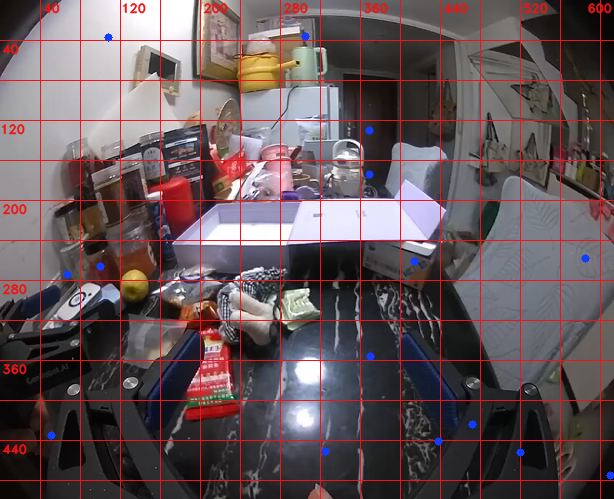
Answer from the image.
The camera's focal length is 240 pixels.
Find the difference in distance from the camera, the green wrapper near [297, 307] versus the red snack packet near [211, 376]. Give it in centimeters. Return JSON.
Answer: {"result_cm": 9.1}
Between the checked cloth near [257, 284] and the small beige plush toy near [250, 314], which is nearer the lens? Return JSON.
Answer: {"result": "small beige plush toy"}
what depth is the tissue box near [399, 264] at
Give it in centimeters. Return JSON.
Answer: {"result_cm": 36.1}
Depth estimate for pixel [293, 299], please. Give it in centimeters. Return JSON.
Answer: {"result_cm": 32.2}
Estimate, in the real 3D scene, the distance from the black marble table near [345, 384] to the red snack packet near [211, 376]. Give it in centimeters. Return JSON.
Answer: {"result_cm": 14.7}
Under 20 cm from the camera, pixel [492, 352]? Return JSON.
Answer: {"result": false}
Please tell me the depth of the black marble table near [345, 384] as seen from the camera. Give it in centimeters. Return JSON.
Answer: {"result_cm": 22.8}
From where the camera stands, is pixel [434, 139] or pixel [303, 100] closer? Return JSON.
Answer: {"result": "pixel [303, 100]"}
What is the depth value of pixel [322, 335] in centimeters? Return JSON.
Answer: {"result_cm": 29.0}
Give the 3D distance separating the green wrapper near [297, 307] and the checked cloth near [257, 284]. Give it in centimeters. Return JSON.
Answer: {"result_cm": 6.2}
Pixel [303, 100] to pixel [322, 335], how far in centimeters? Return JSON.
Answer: {"result_cm": 113.6}
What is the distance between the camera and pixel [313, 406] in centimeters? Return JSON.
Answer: {"result_cm": 20.7}
